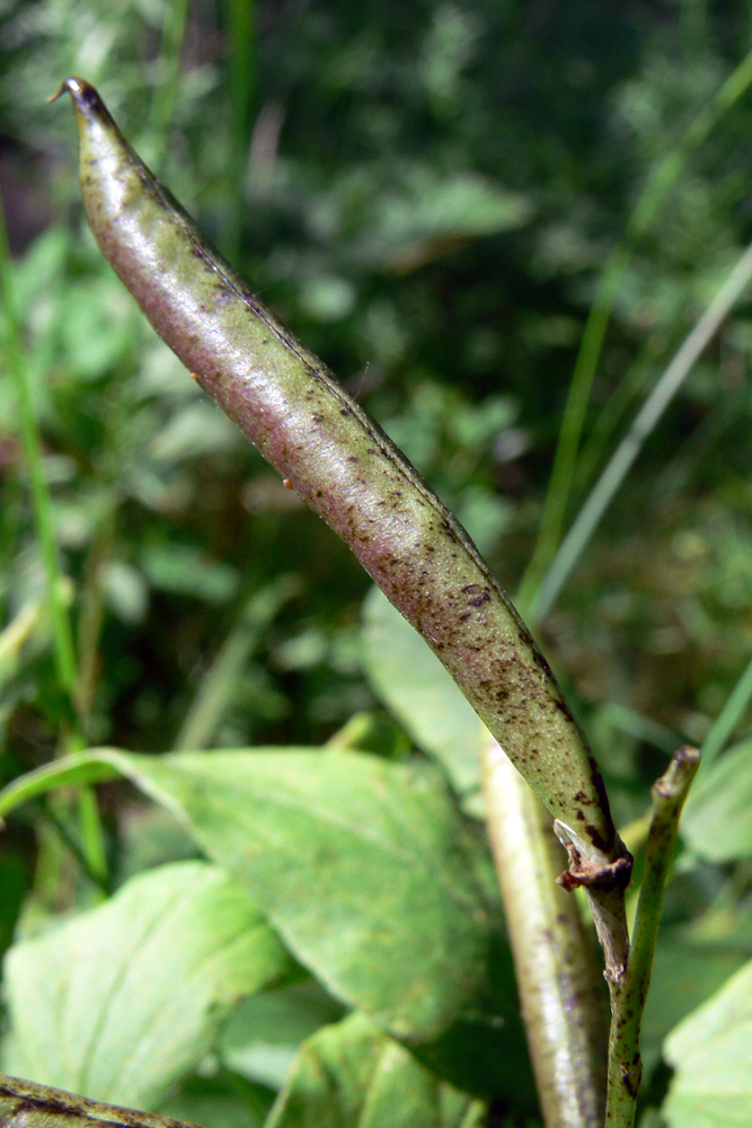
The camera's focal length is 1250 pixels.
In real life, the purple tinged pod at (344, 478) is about 5.8cm long.
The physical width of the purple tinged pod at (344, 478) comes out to 0.6cm.
